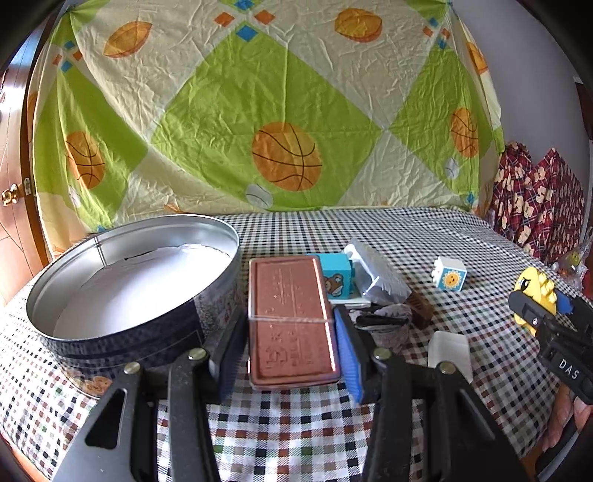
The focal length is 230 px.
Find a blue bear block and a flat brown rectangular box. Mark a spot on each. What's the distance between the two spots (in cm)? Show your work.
Blue bear block: pixel (335, 276), depth ~ 18.8 cm
Flat brown rectangular box: pixel (291, 319), depth ~ 10.8 cm
Gap across the image ~ 4.0 cm
Depth gap = 18.8 - 10.8 = 8.0 cm
Distance = sqrt(gap across the image**2 + depth gap**2) = sqrt(4.0**2 + 8.0**2) = 8.9 cm
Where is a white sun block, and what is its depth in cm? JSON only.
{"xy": [449, 274], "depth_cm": 23.3}
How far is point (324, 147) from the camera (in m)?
0.46
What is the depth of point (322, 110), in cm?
41.7
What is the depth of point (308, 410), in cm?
12.6
